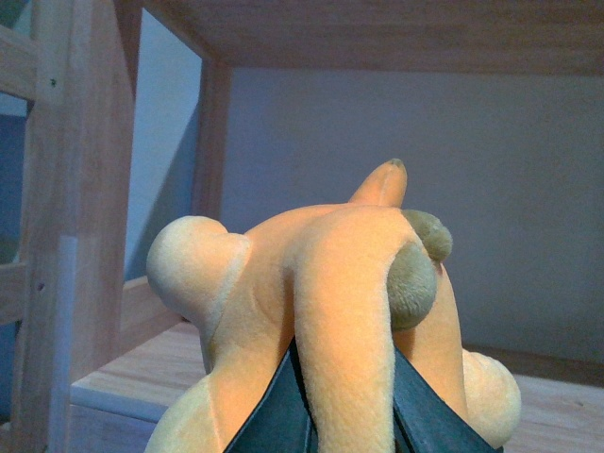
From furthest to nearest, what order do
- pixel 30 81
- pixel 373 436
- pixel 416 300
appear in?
pixel 30 81 > pixel 416 300 > pixel 373 436

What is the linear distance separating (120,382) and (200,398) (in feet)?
0.933

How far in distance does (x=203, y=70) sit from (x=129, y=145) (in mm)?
253

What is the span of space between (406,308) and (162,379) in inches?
12.88

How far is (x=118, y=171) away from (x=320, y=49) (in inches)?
11.88

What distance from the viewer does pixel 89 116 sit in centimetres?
31.4

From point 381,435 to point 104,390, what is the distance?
339 millimetres

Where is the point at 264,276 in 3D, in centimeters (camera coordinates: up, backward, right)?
(-1.4, -11.1, -1.1)

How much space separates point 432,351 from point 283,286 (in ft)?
0.160

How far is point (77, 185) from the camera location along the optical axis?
313mm

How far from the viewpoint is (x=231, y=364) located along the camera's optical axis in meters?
0.107

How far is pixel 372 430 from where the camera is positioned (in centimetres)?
6.2

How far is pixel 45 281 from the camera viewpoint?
1.066ft

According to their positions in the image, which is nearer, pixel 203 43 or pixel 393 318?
pixel 393 318

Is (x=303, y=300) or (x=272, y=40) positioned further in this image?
(x=272, y=40)

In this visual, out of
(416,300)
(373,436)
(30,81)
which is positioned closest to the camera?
(373,436)

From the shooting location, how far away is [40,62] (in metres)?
0.310

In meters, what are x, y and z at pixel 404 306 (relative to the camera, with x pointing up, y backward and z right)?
(-0.018, -0.089, 0.024)

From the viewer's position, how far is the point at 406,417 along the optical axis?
0.227ft

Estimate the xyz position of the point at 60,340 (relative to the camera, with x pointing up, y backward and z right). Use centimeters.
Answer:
(-9.6, -32.5, -21.1)

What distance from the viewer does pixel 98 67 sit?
319mm

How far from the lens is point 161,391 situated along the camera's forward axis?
0.332 meters

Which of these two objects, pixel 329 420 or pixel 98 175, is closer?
pixel 329 420
